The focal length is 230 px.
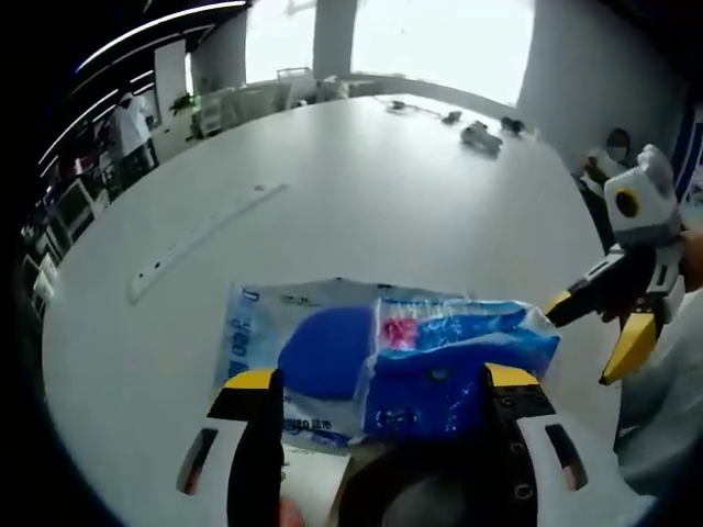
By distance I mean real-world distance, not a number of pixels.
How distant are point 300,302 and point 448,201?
0.864 ft

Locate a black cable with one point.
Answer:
(405, 484)

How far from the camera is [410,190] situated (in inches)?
13.45

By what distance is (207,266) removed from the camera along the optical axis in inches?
8.55

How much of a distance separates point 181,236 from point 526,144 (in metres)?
1.27

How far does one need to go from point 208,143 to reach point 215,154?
0.19 m

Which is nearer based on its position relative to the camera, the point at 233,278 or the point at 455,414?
the point at 455,414

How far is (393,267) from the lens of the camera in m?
0.24

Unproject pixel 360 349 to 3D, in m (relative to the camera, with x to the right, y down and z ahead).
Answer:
(-0.010, 0.058, 0.165)

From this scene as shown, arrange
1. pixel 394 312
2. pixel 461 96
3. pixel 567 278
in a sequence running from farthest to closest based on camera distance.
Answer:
1. pixel 461 96
2. pixel 567 278
3. pixel 394 312

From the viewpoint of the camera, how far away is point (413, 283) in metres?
0.22

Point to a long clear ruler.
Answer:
(203, 236)

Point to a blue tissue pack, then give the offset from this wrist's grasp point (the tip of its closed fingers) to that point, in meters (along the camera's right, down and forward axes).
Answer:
(462, 358), offset (0.057, 0.004, 0.005)

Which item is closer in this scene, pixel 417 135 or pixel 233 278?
pixel 233 278

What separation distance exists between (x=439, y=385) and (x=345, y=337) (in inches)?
3.07

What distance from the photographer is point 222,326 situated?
17.5 centimetres

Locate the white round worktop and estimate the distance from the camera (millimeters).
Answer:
[361,210], 297 millimeters

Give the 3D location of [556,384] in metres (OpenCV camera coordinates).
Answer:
(0.176, 0.110, 0.154)

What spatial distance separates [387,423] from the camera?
0.397 feet

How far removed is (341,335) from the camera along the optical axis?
171 mm

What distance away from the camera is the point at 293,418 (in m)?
0.13
